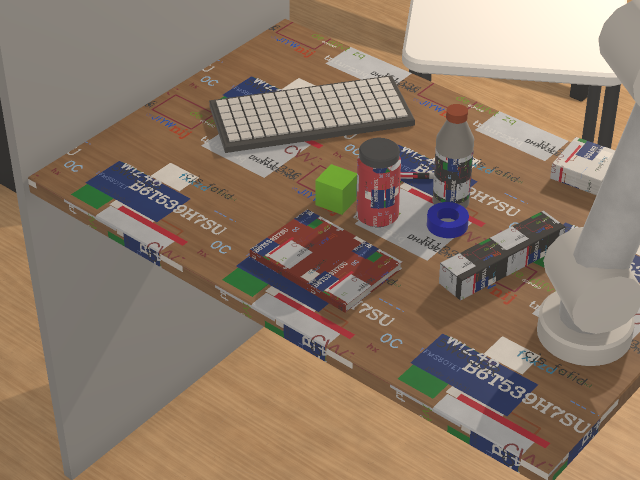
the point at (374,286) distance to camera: 6.5 feet
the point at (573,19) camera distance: 9.6 feet
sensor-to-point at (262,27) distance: 8.1 feet
